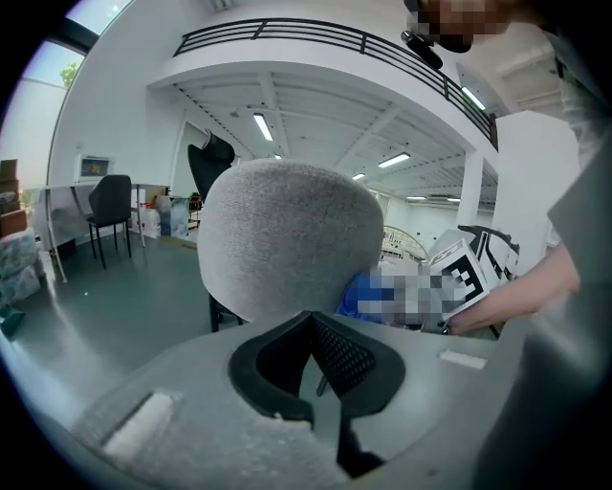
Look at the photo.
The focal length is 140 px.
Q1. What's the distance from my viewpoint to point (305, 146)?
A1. 399.1 cm

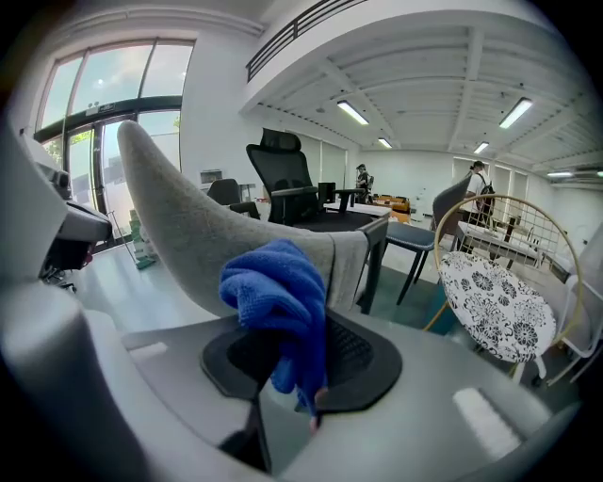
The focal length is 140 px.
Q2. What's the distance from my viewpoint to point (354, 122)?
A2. 328.2 cm

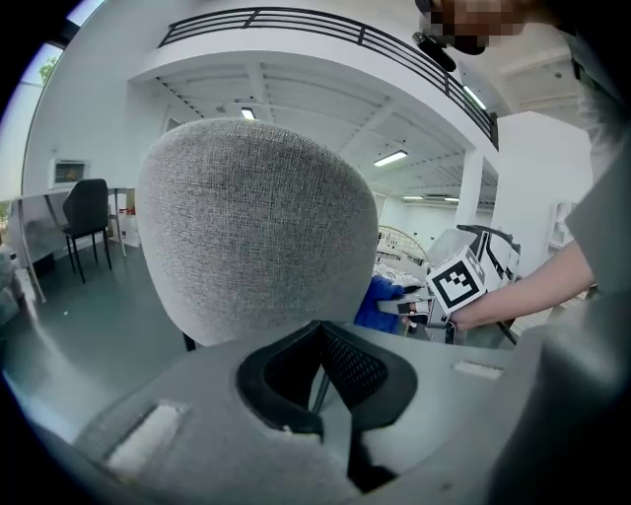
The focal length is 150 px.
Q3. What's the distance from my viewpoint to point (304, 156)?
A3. 8.2 cm

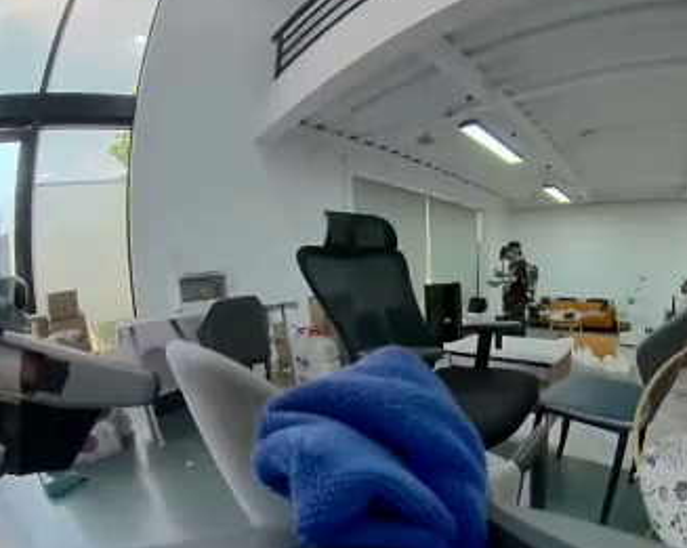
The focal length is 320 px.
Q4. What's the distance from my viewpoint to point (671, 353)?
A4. 46.6 cm

